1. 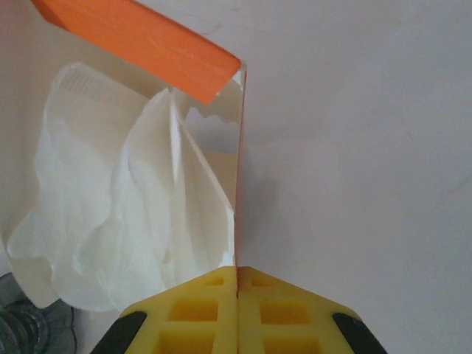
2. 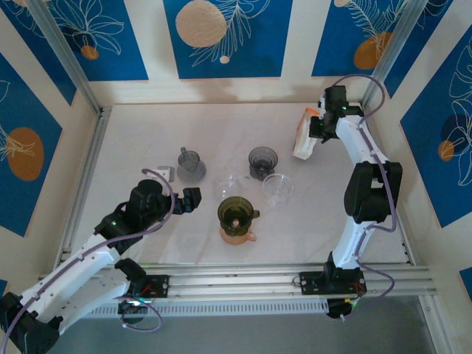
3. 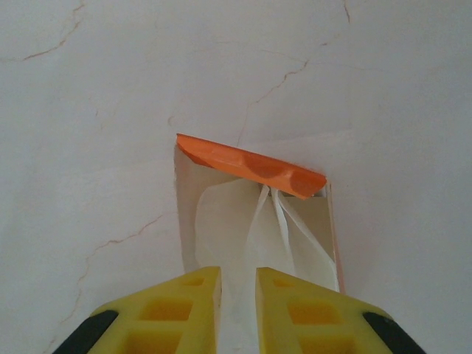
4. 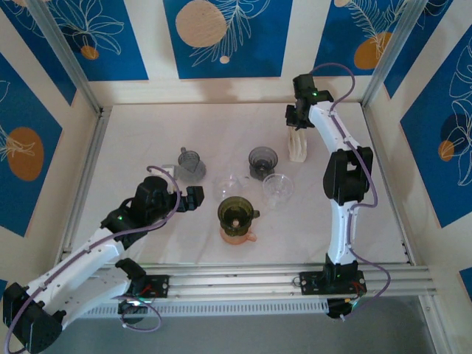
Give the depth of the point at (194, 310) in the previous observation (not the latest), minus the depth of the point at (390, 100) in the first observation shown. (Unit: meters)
-0.162 metres

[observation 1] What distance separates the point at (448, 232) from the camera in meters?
0.220 metres

